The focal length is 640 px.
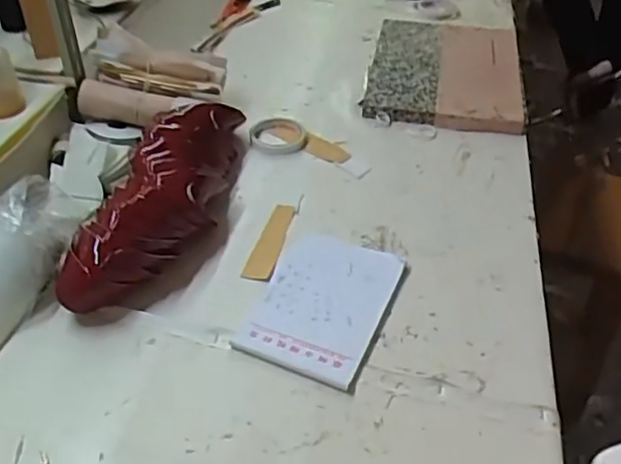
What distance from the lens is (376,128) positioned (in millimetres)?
1121

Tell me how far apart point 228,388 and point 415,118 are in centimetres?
63.4

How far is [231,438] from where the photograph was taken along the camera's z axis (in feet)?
2.139

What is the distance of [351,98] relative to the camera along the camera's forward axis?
1202mm

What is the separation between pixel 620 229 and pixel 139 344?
972 millimetres

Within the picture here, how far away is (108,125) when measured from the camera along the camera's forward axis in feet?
3.473

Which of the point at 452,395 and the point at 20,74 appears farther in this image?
the point at 20,74

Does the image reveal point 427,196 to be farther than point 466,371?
Yes

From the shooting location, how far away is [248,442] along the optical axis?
64.8 centimetres

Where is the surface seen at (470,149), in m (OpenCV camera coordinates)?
(0.264, -0.136, 1.065)

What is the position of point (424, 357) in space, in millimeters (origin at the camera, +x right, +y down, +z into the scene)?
(131, 144, 737)

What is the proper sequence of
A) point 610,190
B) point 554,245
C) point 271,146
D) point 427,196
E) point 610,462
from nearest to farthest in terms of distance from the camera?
1. point 610,462
2. point 427,196
3. point 271,146
4. point 554,245
5. point 610,190

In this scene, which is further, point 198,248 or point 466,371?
point 198,248

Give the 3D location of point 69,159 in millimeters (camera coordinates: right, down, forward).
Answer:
(-369, -111, 986)

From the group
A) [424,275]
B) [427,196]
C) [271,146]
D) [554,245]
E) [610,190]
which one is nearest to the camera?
[424,275]

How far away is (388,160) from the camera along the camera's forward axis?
104.5 centimetres

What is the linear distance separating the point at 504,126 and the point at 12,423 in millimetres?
867

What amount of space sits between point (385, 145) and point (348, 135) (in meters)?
0.068

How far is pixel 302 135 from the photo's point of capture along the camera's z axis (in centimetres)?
110.2

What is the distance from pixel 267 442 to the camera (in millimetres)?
647

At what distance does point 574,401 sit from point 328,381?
1059mm

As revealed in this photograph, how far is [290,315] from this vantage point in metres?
0.774

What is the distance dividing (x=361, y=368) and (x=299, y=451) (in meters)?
0.120
